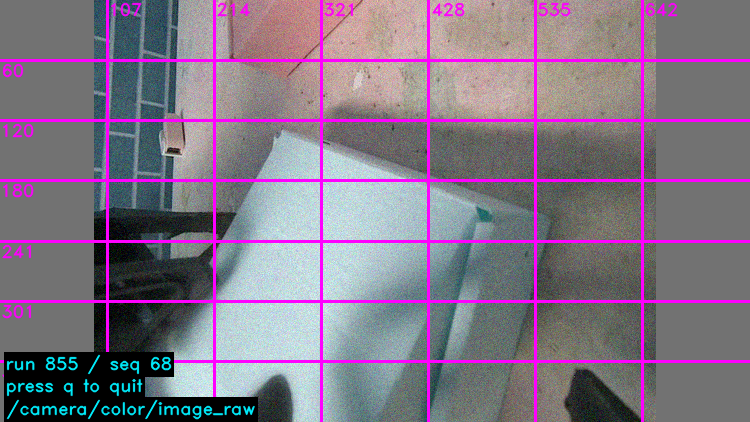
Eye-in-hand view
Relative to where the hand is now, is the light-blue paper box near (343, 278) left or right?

The answer is left.

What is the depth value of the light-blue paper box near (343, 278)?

It's 12.0cm away.

